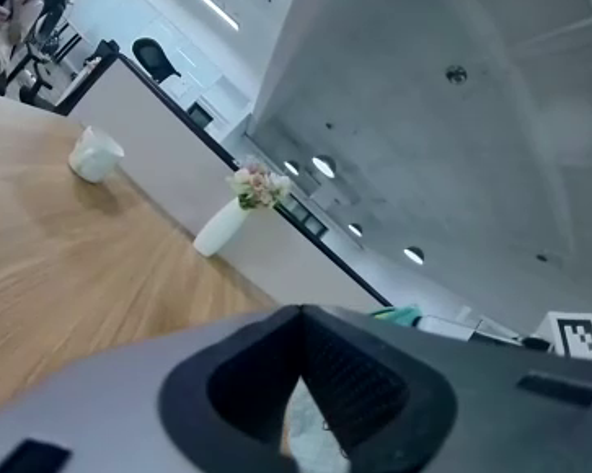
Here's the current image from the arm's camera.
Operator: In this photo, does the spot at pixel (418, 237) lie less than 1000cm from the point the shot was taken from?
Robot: yes
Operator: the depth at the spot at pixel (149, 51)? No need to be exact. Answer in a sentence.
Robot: It's about 91cm away.
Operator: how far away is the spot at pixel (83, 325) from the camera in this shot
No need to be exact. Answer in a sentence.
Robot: The depth is 22cm.
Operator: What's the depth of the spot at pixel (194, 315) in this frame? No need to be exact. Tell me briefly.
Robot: Maybe 43cm.
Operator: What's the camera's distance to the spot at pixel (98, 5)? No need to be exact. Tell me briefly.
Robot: 275cm or so.
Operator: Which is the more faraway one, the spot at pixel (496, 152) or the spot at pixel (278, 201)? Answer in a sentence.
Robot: I think the spot at pixel (496, 152).
